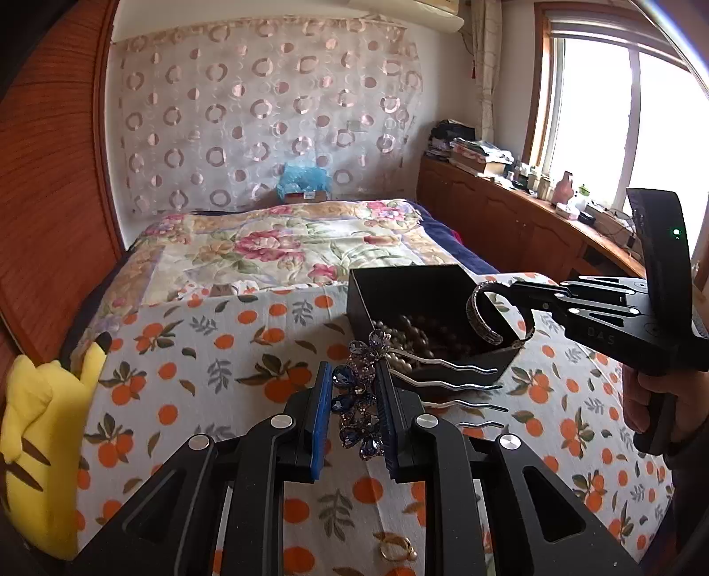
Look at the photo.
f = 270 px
**How far is point (478, 230) to point (298, 343)? [inches] Answer in a sentence.**
The distance is about 66.3 inches.

**Quick sanity check: point (478, 230) more than 80 inches out from the camera? Reply YES or NO.**
NO.

**Figure out whether point (407, 310) or point (387, 156) is nearer the camera. Answer in a sentence.**
The nearer one is point (407, 310).

